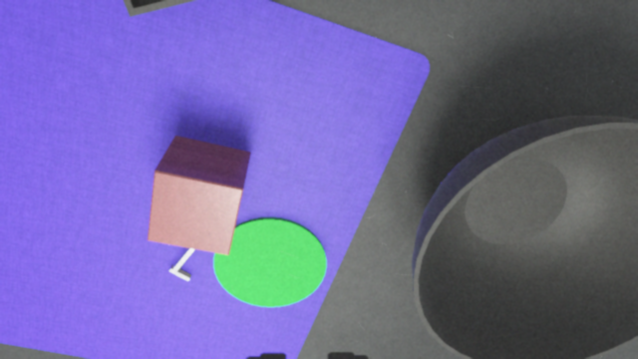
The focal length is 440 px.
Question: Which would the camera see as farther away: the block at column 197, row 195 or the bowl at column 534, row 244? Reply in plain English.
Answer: The bowl is the more distant one.

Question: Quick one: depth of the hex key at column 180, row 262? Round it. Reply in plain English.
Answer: Depth: 33 cm.

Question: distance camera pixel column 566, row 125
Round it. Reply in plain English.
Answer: Approximately 22 cm.

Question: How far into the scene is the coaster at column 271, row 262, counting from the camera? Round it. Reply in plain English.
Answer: 33 cm, roughly.

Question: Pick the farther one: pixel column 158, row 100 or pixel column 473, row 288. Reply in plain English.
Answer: Probably pixel column 473, row 288.

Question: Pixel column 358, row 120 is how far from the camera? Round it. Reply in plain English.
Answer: Roughly 29 cm from the viewpoint.

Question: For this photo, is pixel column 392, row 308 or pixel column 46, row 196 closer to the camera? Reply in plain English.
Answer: Closer: pixel column 46, row 196

